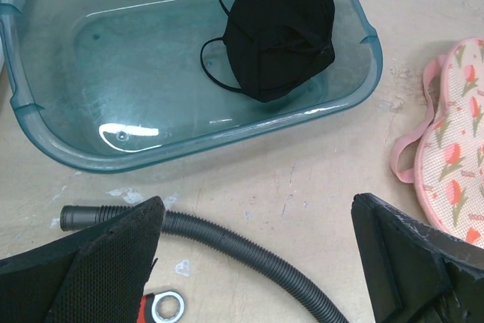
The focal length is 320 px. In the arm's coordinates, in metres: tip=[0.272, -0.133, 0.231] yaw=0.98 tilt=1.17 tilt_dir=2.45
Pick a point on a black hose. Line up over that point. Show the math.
Black hose: at (185, 225)
Where the gripper would land: (226, 231)
Offset right in the picture ≈ -0.042 m
Offset up in the picture ≈ 0.005 m
Picture right, in the arm's axes = (cos(yaw), sin(yaw)) = (cos(0.98), sin(0.98)) = (0.557, 0.830)
Picture up, in the arm's axes = (-sin(yaw), cos(yaw)) = (-0.830, 0.557)
Move = offset right · picture right + offset up · picture up = -0.042 · (0.557, 0.830) + 0.005 · (-0.830, 0.557) = (-0.028, -0.032) m
Goal = tip + move = (0.272, -0.133) + (-0.028, -0.032) = (0.244, -0.165) m
Distance to move = √((-0.028)² + (-0.032)²) = 0.043 m
Already lined up (within 0.02 m)? 0.043 ≥ 0.02, so no
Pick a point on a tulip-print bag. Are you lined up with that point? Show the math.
Tulip-print bag: at (470, 173)
Where the gripper would land: (226, 231)
Offset right in the picture ≈ 0.289 m
Offset up in the picture ≈ 0.072 m
Picture right, in the arm's axes = (cos(yaw), sin(yaw)) = (cos(0.98), sin(0.98)) = (0.557, 0.830)
Picture up, in the arm's axes = (-sin(yaw), cos(yaw)) = (-0.830, 0.557)
Move = offset right · picture right + offset up · picture up = 0.289 · (0.557, 0.830) + 0.072 · (-0.830, 0.557) = (0.101, 0.280) m
Goal = tip + move = (0.272, -0.133) + (0.101, 0.280) = (0.373, 0.147) m
Distance to move = √(0.101² + 0.280²) = 0.298 m
Lined up (within 0.02 m)? 0.298 ≥ 0.02, so no
